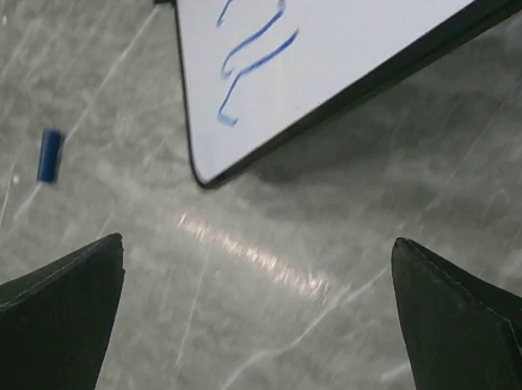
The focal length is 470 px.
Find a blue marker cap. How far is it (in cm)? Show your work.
Position in the image: (51, 137)
Opposite edges: (46, 181), (53, 129)
Span in pixels = √((53 - 46)² + (181 - 129)²) = 52 px
True span ≈ 4.0 cm
Distance from the camera = focal length · true span / span in pixels = 470 · 4.0 / 52 = 36.2 cm
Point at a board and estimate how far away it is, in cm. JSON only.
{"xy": [308, 8], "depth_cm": 15.6}
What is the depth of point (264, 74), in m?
0.186
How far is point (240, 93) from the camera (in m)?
0.205
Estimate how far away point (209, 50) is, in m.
0.235
